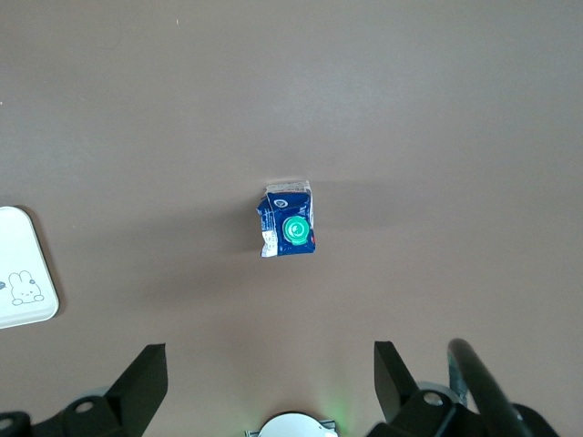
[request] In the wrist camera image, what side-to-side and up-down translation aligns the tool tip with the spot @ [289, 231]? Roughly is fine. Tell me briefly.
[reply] Approximately 8mm to the right and 14mm up.
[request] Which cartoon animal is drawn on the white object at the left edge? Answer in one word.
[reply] rabbit
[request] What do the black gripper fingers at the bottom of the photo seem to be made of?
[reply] They seem to be made of hard black plastic.
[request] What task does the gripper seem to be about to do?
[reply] picking up the small blue packet
